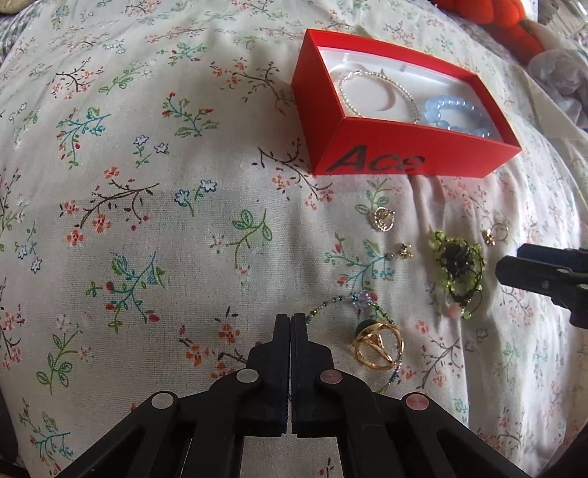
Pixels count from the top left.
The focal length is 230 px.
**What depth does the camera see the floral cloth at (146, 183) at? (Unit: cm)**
About 13.4 centimetres.

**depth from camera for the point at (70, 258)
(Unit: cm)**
Roughly 11.0 centimetres from the viewpoint.

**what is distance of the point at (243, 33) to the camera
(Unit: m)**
Maybe 0.209 metres.

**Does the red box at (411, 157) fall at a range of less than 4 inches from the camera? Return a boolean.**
false

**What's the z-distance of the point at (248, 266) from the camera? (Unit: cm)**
14.0 centimetres.

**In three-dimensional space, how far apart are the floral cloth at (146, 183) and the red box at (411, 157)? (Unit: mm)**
Roughly 169 millimetres in a straight line.

